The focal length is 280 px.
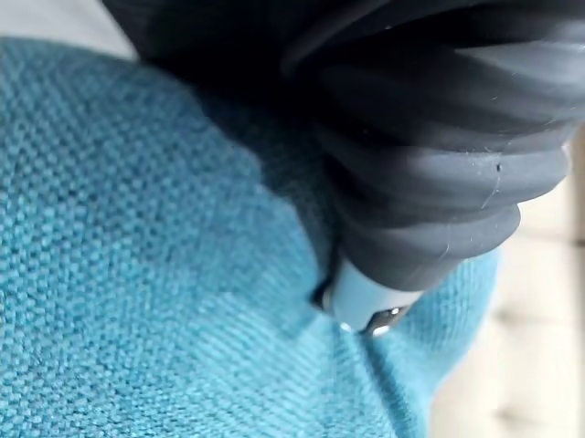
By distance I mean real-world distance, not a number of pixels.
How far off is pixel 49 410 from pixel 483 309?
0.139 meters

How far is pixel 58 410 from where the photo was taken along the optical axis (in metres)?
0.074

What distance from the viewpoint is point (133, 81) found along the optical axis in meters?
0.084

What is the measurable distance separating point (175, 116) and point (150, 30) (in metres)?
0.030

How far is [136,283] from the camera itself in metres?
0.080

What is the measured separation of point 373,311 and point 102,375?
0.076 m

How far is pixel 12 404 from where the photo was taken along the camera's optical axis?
70 millimetres

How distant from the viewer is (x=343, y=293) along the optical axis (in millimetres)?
83

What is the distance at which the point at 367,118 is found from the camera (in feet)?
0.219

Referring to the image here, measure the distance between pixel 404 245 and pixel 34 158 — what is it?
10.0 cm

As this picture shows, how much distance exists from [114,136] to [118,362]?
0.064 m

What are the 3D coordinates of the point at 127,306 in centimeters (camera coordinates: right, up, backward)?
(-4.7, -1.9, -7.9)

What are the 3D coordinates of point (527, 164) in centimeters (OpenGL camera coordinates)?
(5.1, 1.6, -6.3)

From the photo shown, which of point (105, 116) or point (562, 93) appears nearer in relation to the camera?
point (562, 93)

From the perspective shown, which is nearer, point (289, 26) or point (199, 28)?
point (289, 26)

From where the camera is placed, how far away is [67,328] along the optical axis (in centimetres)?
7.4

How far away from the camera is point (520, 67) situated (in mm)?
51

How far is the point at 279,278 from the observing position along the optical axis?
0.324 feet

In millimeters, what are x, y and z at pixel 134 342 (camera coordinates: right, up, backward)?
(-45, -30, -79)

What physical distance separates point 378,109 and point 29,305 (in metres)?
0.096
